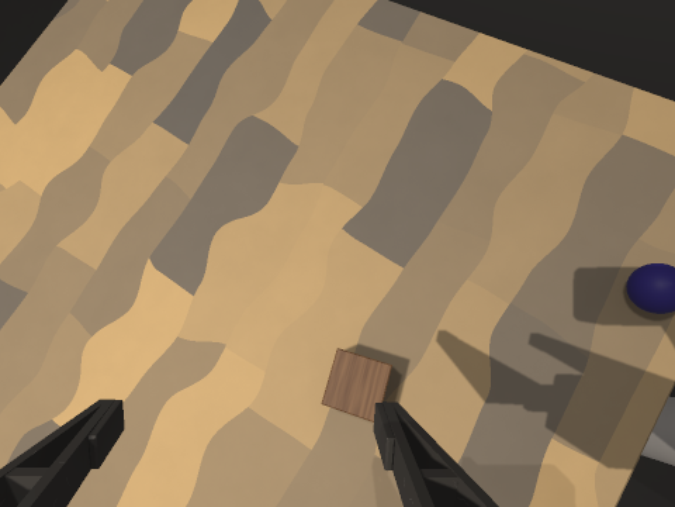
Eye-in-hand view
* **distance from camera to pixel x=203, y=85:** 0.484 m.
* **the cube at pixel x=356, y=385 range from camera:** 0.337 m.
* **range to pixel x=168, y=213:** 0.446 m.
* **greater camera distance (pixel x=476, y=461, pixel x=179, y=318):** Pixel x=179, y=318.
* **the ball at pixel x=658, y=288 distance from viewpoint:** 0.339 m.
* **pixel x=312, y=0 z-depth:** 0.497 m.
